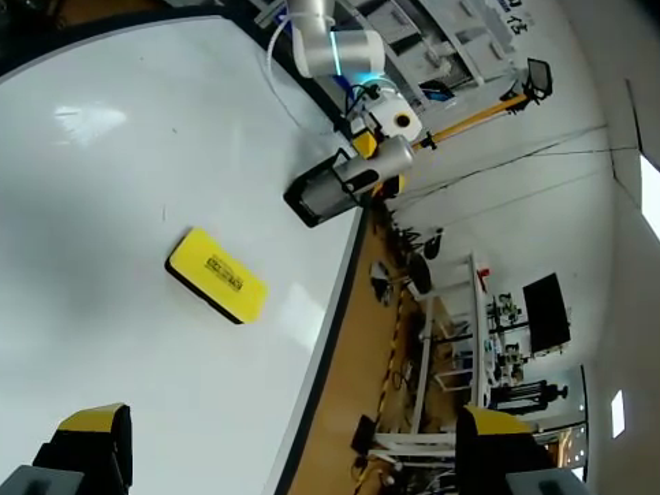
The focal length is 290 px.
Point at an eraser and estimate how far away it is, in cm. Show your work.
Position in the image: (216, 275)
Endpoints: (176, 242), (260, 312)
Span in the image = sqrt((260 - 176)**2 + (312 - 242)**2) = 109 px
True span ~ 11.6 cm
Depth = focal length * true span / span in the image = 290 * 11.6 / 109 = 30.9 cm
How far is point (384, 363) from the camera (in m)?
2.04
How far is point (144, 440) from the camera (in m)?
0.20
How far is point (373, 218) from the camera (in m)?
2.51
